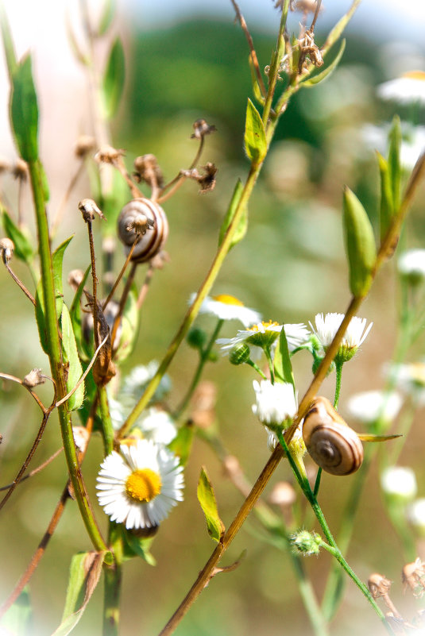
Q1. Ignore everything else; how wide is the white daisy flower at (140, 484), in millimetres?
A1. ~19 millimetres.

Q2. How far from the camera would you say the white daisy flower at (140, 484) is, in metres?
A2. ~0.205 metres.

